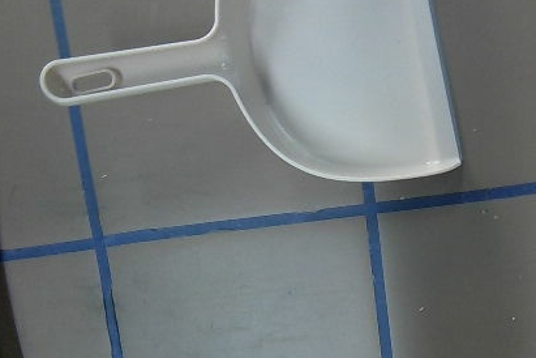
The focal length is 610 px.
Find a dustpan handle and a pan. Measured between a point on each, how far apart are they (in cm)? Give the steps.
Dustpan handle: at (142, 69), depth ≈ 43.7 cm
Pan: at (321, 39), depth ≈ 49.9 cm
Gap in the image plane ≈ 13.3 cm
Depth gap = 49.9 − 43.7 = 6.2 cm
Distance = √(gap in the image plane² + depth gap²) = √(13.3² + 6.2²) = 14.7 cm
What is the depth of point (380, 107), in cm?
50.4
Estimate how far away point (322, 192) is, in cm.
51.8
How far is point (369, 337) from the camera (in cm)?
53.2
